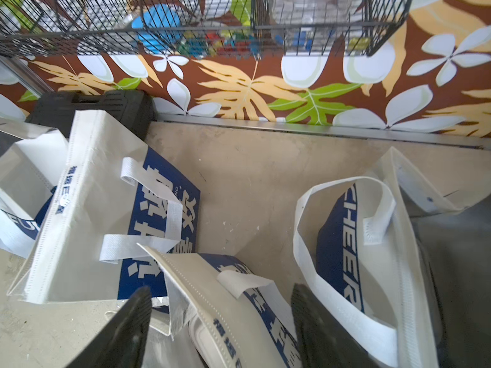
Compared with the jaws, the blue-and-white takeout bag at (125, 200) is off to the left.
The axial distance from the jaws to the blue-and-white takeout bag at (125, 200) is 165 mm.
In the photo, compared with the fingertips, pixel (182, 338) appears lower.
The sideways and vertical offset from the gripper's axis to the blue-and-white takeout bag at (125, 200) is 121 mm to the left and 55 mm down.
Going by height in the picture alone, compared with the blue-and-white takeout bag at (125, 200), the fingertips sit lower.
